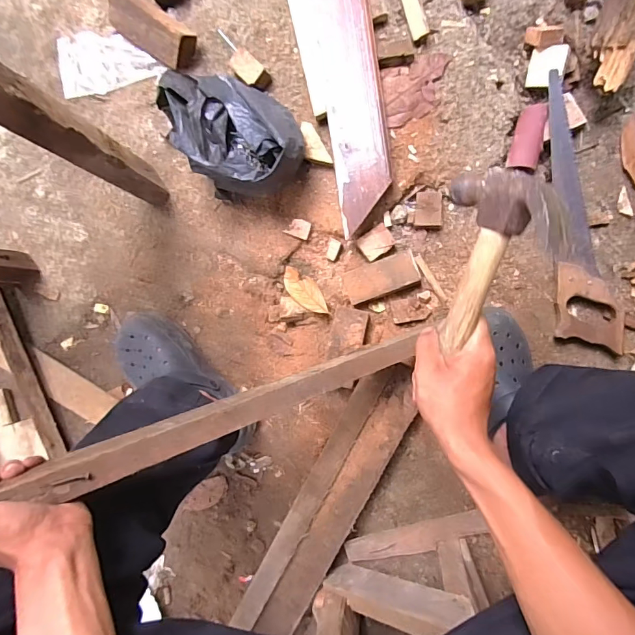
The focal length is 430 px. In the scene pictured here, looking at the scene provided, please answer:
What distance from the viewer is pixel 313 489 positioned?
678 mm

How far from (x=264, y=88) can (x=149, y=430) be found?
0.566 metres

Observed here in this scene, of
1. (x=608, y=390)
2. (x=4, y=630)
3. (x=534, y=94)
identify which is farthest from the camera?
(x=534, y=94)

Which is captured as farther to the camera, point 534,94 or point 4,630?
point 534,94

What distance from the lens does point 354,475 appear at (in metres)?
0.671

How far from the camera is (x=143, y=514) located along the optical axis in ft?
1.540

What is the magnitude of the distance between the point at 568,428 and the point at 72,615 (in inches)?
20.02

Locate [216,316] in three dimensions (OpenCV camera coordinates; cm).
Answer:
(-17.0, -0.1, 74.9)

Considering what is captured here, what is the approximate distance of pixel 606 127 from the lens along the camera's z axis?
25.48 inches

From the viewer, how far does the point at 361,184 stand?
66.2cm

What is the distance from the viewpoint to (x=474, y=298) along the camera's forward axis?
36.6 centimetres

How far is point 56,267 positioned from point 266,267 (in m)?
0.374

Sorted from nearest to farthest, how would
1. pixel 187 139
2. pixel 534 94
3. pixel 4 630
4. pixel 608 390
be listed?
pixel 4 630, pixel 608 390, pixel 187 139, pixel 534 94

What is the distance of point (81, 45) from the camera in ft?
2.511

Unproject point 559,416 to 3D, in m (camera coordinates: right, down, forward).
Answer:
(0.292, 0.119, 0.494)

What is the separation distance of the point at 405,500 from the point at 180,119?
0.675m

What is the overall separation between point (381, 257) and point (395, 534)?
0.464 metres

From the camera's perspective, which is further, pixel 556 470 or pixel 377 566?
pixel 377 566

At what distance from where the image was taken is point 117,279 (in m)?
0.768

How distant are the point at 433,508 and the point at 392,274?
39.4 centimetres

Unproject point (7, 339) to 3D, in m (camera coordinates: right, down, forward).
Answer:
(-0.524, 0.039, 0.763)

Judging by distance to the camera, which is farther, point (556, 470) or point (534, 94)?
point (534, 94)

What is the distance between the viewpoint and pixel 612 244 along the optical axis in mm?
638
